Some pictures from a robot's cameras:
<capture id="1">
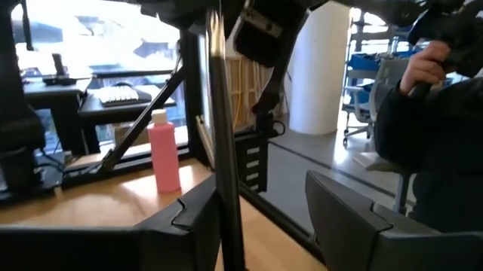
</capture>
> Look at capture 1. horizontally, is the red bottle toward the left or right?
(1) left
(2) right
1
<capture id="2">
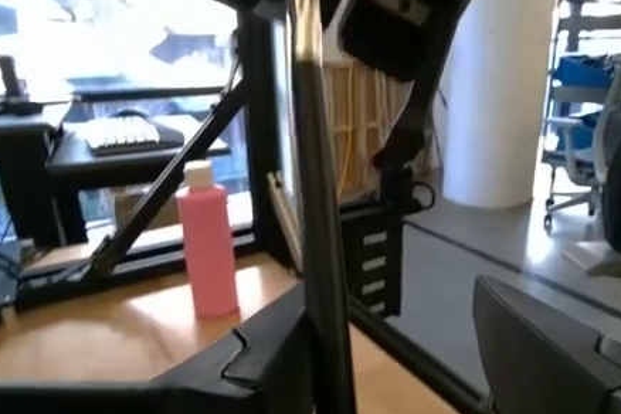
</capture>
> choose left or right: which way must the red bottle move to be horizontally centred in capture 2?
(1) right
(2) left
1
